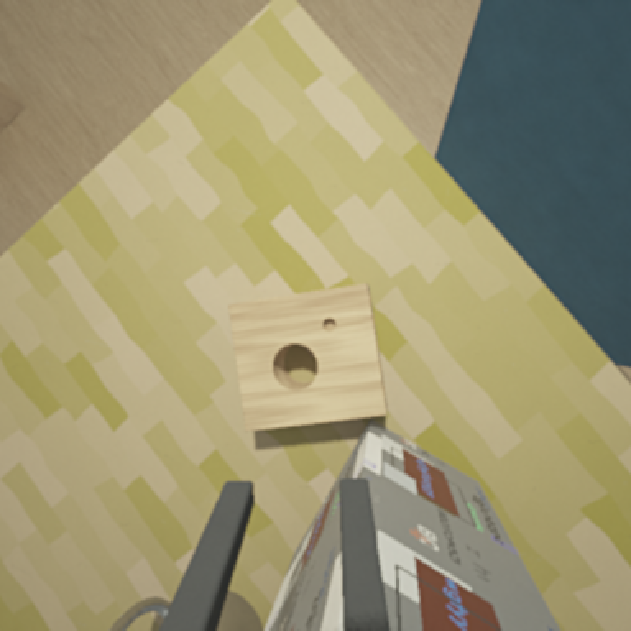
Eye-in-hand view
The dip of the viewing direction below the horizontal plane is 79°.
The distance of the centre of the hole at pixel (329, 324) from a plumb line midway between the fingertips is 5.7 centimetres.
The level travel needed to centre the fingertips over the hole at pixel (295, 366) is 4.6 centimetres.
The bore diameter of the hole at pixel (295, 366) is 3.7 centimetres.
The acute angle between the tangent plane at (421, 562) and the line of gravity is 0°.
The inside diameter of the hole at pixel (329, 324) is 1.1 centimetres.
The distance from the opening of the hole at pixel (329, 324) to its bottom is 0.8 centimetres.
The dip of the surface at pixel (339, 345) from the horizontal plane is 0°.
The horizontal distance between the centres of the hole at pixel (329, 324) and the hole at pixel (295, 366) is 4.3 centimetres.
